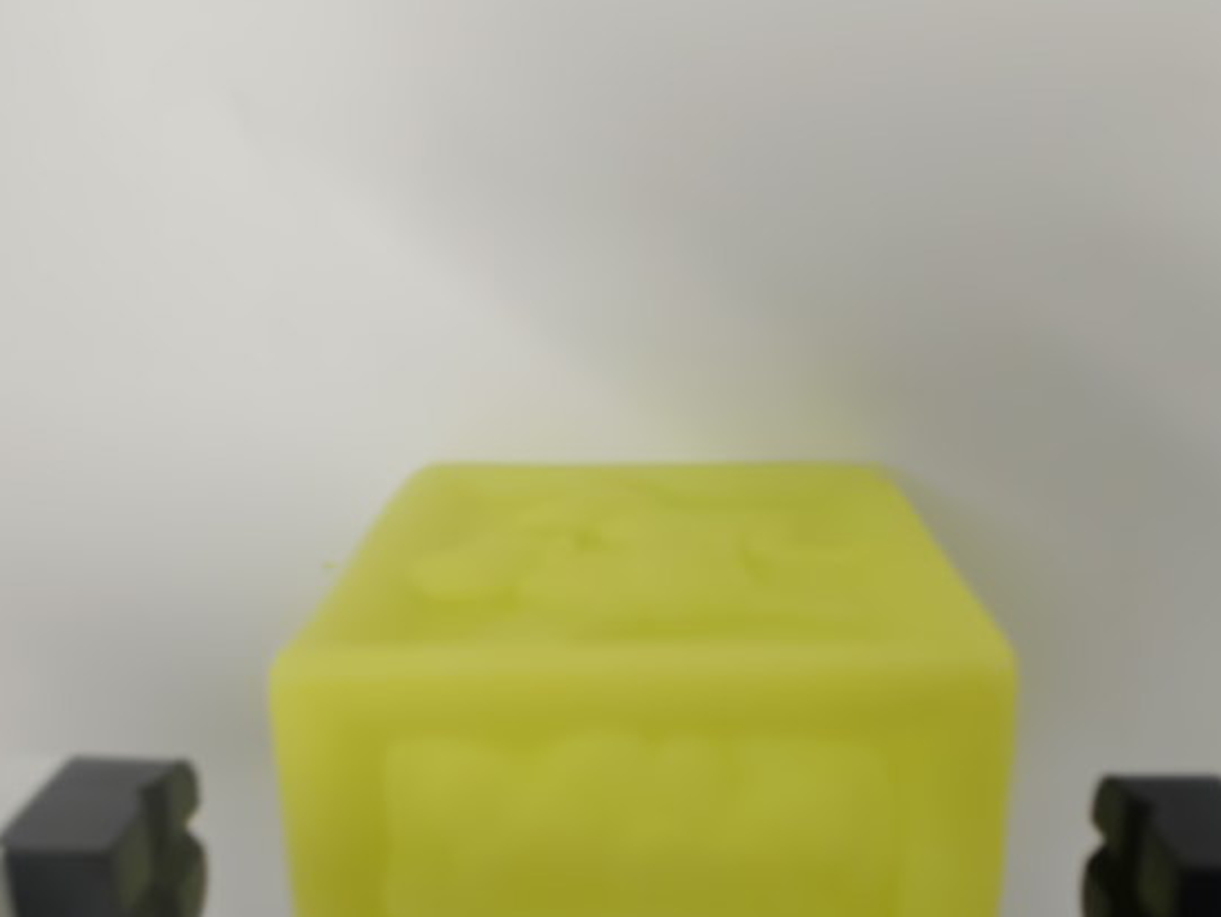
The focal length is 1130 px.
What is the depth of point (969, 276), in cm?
12.8
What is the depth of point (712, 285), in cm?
12.8
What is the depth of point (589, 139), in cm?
12.4
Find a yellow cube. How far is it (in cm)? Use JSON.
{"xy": [642, 754], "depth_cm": 8.8}
